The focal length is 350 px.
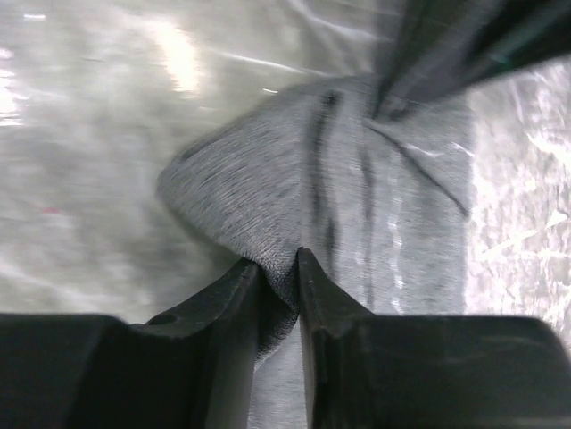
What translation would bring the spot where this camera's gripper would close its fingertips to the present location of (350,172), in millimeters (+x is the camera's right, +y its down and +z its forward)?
(33, -37, 16)

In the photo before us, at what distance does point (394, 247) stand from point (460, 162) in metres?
0.056

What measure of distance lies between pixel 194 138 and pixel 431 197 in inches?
4.85

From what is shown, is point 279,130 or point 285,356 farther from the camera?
point 285,356

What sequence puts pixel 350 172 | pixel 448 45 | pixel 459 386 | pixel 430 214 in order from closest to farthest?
pixel 459 386, pixel 448 45, pixel 350 172, pixel 430 214

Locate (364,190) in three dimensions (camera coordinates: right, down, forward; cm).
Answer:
(3.5, -1.1, 17.1)

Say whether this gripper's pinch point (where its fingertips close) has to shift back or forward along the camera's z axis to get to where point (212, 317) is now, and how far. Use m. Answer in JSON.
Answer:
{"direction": "back", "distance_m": 0.073}

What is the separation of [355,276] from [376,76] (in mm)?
99

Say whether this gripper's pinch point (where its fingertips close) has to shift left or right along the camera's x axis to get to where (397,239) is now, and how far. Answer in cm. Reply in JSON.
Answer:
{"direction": "right", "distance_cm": 6.1}

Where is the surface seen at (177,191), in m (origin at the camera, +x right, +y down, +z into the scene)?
(-0.045, -0.008, 0.137)

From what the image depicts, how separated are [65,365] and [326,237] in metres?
0.140

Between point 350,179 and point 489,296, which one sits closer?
point 350,179

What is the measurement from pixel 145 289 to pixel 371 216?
110mm

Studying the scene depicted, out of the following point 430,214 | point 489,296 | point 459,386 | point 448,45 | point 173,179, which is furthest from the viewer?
point 489,296

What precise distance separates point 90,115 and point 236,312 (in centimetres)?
8.9

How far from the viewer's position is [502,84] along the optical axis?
0.203 m

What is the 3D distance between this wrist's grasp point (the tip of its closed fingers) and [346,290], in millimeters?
51

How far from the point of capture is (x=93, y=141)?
0.406ft

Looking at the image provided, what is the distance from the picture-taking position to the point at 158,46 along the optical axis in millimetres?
125

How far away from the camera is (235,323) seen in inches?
3.39

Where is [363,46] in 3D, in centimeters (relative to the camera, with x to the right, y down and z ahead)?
(3.2, -7.5, 15.9)

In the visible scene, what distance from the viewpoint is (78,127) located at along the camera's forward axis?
12.1 centimetres

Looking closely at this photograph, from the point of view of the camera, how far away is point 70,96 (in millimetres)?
118

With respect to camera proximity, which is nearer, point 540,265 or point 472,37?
point 472,37

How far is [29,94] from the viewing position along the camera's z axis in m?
0.113

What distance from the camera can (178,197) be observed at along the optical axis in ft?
0.452

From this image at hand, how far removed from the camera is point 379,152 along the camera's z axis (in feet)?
0.556
